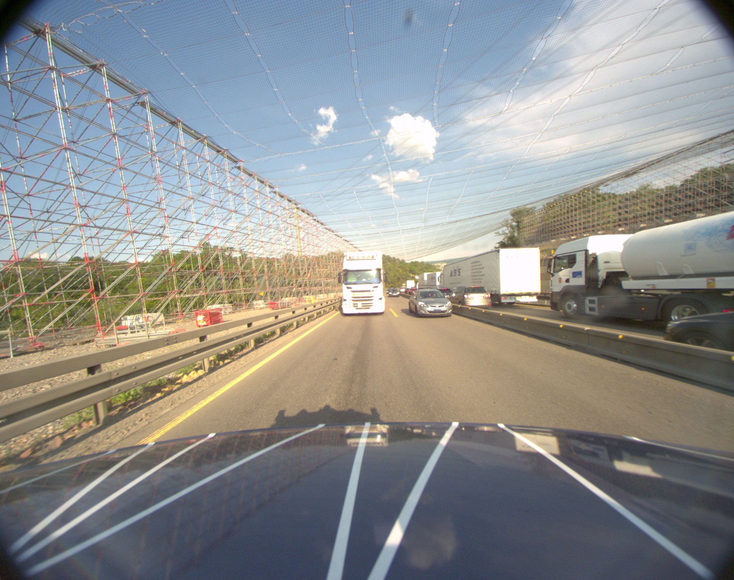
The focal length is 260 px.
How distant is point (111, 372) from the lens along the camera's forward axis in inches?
128

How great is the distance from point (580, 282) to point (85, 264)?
2403cm

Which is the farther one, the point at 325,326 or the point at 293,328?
the point at 325,326

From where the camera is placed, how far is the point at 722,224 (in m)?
6.48

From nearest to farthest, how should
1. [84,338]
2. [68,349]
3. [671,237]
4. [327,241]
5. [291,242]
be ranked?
[671,237]
[68,349]
[84,338]
[291,242]
[327,241]

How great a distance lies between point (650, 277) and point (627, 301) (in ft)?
3.14

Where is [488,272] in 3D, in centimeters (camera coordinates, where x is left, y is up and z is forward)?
(-874, 125, 1856)

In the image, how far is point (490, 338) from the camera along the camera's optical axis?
8170 millimetres

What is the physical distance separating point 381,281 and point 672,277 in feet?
40.9

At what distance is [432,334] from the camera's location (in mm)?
8966

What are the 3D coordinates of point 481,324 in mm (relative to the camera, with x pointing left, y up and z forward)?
(-4876, -1457, 10990)

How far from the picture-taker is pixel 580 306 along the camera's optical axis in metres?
10.2

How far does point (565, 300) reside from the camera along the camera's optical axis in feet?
36.6

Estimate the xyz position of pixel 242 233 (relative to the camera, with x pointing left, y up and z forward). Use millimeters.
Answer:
(13274, 6019, 27674)

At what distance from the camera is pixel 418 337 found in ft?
28.4

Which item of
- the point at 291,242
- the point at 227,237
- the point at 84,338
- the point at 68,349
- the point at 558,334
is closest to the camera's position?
the point at 558,334

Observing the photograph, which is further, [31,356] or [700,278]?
[31,356]

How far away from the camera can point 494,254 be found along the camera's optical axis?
1753 cm

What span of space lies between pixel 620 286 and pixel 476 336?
5.41m

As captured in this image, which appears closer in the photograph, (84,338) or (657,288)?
(657,288)

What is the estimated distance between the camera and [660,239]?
7757mm

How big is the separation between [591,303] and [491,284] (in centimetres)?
839

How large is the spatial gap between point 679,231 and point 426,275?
38188 mm
